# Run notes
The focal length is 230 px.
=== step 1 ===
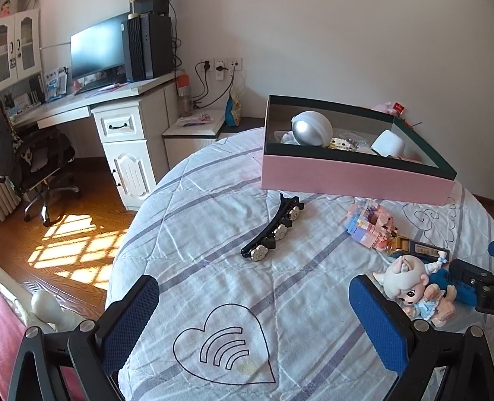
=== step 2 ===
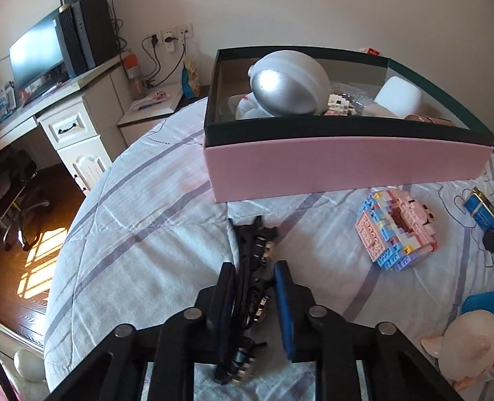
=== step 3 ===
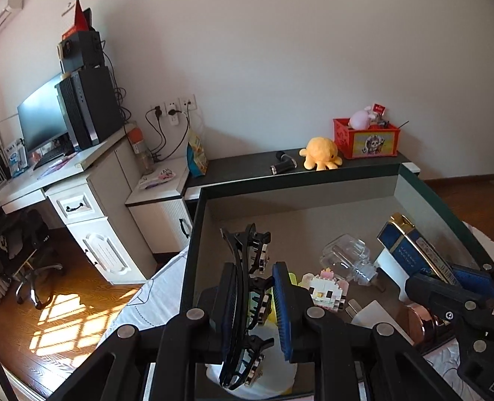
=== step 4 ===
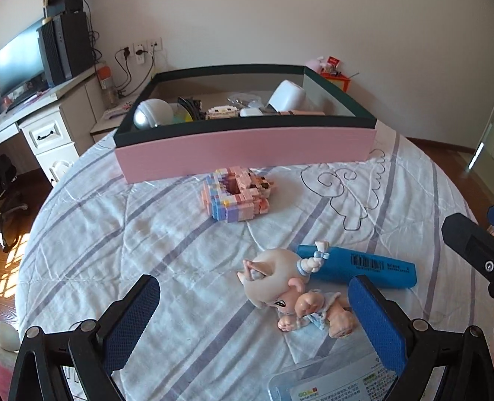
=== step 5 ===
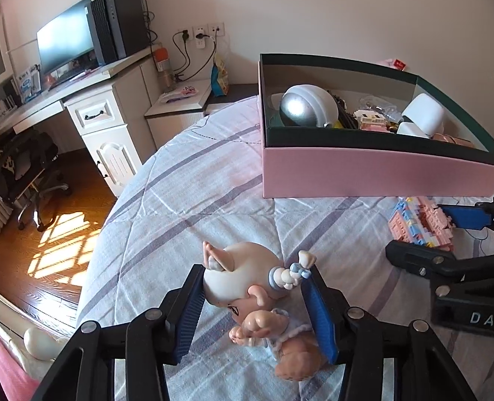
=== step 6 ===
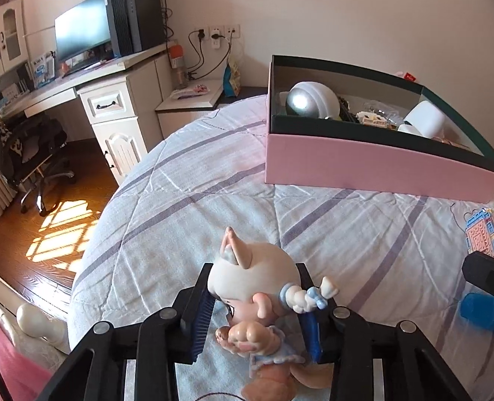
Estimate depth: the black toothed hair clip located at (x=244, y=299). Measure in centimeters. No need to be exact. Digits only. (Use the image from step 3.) 10
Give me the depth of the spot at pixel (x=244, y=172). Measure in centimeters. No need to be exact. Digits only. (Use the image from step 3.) 110
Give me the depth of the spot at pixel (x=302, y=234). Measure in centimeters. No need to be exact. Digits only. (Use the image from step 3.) 26
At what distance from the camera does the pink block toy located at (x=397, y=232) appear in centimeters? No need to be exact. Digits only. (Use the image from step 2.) 11
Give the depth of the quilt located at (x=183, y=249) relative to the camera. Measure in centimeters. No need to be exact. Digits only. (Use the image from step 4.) 17
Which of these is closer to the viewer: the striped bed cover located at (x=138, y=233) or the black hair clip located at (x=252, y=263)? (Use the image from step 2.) black hair clip
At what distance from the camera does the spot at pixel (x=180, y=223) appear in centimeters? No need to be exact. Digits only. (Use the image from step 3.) 105
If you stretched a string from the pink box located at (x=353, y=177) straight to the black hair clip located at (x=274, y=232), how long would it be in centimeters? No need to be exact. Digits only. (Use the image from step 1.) 12
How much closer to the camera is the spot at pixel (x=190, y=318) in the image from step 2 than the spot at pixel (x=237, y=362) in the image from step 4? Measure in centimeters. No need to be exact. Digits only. 4
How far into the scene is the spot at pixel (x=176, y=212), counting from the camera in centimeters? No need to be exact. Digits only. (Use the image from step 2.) 15
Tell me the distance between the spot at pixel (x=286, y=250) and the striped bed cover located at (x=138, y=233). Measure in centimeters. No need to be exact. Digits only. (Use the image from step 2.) 10
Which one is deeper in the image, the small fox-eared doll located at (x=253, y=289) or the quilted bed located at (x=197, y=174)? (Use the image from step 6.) quilted bed
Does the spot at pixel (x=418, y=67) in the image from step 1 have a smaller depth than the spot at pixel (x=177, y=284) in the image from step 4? no
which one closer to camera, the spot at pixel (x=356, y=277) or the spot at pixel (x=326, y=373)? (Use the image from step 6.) spot at pixel (x=326, y=373)
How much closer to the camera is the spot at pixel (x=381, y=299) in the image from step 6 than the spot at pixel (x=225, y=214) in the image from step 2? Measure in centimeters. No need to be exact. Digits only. 4
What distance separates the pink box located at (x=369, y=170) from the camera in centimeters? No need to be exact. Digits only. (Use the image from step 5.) 15
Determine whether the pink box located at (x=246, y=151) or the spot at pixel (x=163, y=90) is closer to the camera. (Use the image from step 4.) pink box located at (x=246, y=151)
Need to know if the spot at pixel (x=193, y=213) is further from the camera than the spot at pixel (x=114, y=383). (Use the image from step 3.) yes
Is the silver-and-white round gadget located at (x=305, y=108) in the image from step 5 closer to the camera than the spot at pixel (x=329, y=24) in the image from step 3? yes
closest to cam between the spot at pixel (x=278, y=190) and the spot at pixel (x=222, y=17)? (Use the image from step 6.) spot at pixel (x=278, y=190)
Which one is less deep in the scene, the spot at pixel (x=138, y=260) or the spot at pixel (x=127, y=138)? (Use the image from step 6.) spot at pixel (x=138, y=260)
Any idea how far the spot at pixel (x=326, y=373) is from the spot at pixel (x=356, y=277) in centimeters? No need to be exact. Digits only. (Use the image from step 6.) 6
